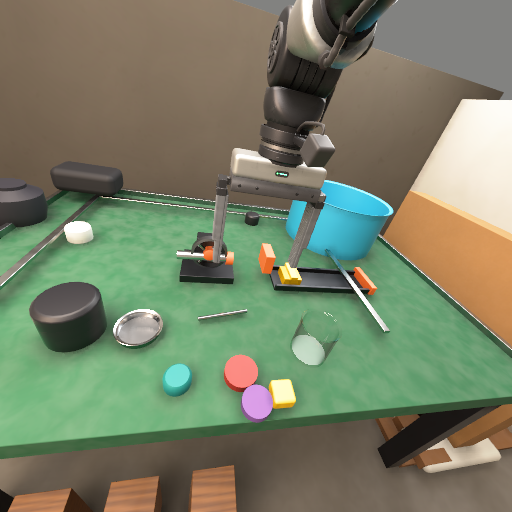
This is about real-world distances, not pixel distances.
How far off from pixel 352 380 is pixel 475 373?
1.243ft

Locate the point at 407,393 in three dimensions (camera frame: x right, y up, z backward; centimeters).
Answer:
(34.9, -31.6, -52.7)

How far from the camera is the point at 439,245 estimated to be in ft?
3.89

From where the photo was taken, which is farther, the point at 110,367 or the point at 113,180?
the point at 113,180

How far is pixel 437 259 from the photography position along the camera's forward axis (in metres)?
1.19

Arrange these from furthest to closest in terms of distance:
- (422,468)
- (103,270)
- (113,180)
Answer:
(422,468)
(113,180)
(103,270)

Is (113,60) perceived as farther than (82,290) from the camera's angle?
Yes

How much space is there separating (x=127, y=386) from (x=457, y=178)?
2139mm

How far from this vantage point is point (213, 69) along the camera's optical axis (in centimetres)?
129.5

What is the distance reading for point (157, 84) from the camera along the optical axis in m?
1.30

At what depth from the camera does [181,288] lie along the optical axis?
659 millimetres

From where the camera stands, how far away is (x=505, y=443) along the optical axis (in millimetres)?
1167

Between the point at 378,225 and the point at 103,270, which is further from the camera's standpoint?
the point at 378,225

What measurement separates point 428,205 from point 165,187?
1646 millimetres

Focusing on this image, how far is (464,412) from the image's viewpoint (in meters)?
0.74

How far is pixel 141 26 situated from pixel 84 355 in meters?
1.55

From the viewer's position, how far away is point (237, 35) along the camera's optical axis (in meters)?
1.23

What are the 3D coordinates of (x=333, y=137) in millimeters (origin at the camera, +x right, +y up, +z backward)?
(543, 830, -1603)

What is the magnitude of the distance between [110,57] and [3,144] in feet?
2.72

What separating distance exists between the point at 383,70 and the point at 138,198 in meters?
1.64

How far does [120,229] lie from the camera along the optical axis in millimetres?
844

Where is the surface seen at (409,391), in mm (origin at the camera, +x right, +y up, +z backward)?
(357, -315, -532)

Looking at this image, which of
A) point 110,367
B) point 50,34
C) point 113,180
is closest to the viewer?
point 110,367
